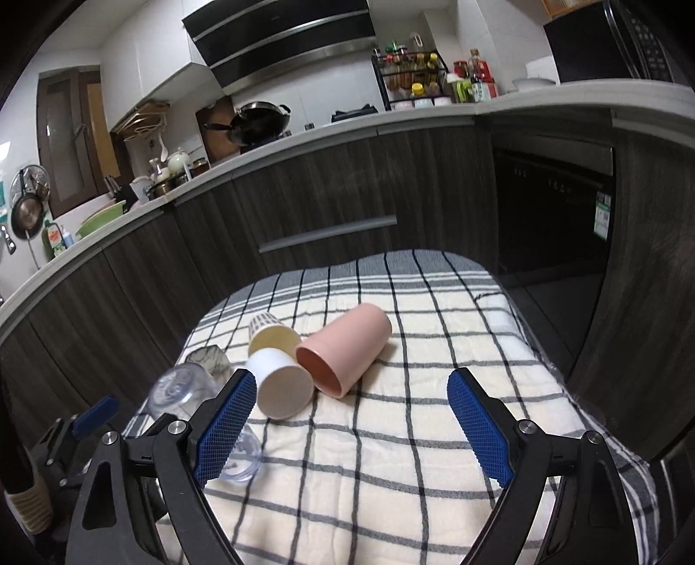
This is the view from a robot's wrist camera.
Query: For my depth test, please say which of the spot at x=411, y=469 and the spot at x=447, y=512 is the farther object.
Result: the spot at x=411, y=469
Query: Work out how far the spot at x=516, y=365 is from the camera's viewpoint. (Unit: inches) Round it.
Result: 10 inches
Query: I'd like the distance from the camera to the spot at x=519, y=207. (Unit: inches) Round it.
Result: 27 inches
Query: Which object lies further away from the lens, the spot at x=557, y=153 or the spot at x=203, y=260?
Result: the spot at x=203, y=260
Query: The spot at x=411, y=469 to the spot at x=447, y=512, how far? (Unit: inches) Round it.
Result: 2 inches
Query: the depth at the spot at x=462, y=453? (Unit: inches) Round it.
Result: 8 inches
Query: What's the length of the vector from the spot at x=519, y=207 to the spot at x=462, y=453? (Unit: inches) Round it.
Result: 31 inches
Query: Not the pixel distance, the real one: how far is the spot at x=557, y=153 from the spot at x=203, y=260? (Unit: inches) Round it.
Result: 55 inches
